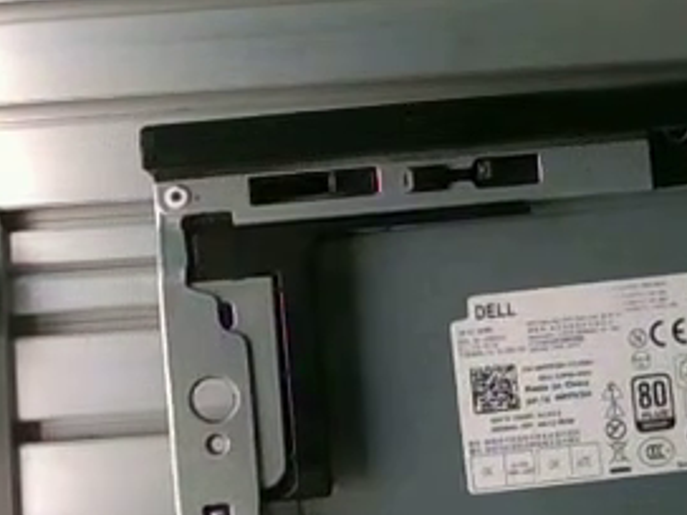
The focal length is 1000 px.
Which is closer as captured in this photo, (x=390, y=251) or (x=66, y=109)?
(x=390, y=251)

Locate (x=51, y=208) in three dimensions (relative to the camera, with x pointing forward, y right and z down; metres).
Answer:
(0.376, -0.110, -0.019)

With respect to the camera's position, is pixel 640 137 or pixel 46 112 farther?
pixel 46 112

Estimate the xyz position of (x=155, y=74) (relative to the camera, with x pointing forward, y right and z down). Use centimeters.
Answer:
(37.7, -7.1, -6.9)

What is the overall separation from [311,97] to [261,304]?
0.613 feet

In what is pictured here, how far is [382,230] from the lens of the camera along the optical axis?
217mm

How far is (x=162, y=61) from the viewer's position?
0.377 meters

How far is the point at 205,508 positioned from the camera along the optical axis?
0.662 feet

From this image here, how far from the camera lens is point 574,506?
0.217 meters

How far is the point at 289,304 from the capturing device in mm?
207

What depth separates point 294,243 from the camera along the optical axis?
20.9cm

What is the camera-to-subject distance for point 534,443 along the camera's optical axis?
0.714 feet

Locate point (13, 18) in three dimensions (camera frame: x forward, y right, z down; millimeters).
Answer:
(377, -126, -91)

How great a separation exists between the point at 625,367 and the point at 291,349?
0.240 feet

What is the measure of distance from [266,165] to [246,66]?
0.586ft

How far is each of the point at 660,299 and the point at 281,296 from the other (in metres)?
0.083

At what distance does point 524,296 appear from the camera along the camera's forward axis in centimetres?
21.8

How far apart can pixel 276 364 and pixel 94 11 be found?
0.733 ft

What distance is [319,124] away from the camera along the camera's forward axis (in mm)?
208

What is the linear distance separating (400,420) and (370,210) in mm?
46

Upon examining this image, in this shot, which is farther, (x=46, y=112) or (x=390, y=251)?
(x=46, y=112)
